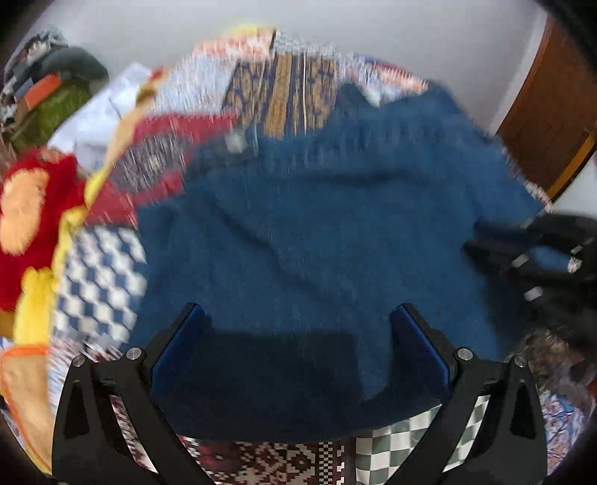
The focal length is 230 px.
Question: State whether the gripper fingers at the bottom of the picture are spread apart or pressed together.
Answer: Spread apart

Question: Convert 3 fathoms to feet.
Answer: 3 fathoms is equal to 18 feet.

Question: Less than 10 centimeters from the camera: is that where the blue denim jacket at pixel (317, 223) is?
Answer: no

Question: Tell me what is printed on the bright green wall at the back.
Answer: The wall is plain and whitish, not green.

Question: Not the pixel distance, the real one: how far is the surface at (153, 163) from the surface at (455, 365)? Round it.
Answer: 31 centimeters

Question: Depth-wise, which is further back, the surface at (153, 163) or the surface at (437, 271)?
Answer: the surface at (153, 163)

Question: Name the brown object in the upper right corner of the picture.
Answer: A wooden door

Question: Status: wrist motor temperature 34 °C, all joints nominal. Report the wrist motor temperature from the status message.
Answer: The wrist motor temperature is 34 °C.

